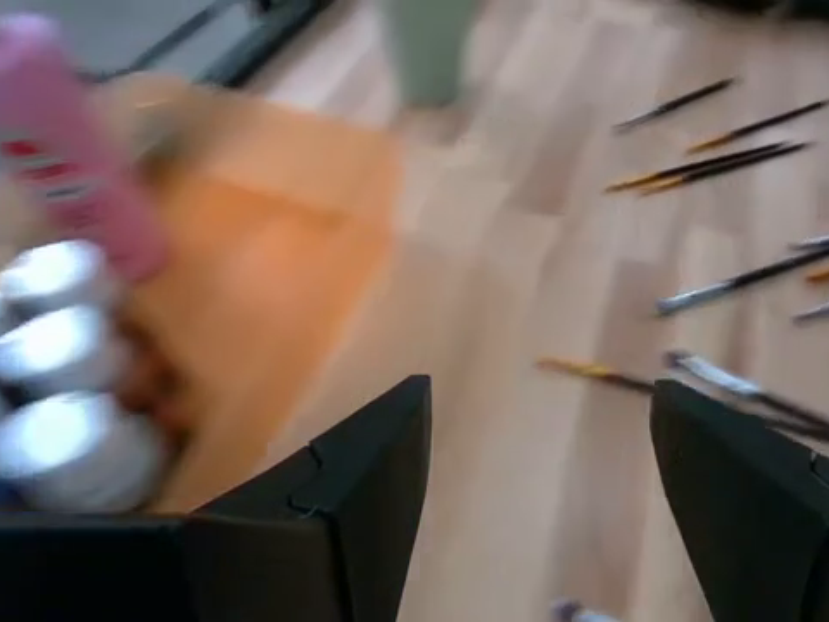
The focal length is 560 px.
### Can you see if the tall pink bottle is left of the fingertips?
yes

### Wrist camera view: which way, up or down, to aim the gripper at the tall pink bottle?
Up in the wrist-cam view.

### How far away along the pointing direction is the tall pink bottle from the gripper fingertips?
About 14.9 centimeters.

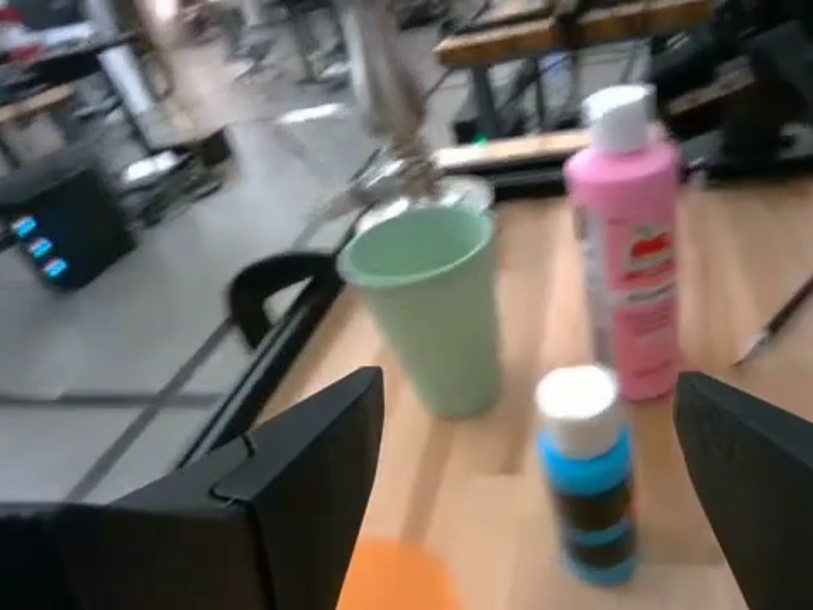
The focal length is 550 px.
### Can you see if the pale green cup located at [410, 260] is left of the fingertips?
yes

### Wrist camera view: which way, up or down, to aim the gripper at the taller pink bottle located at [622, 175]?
Up in the wrist-cam view.

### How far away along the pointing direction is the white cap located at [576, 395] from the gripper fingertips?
About 6.8 centimeters.

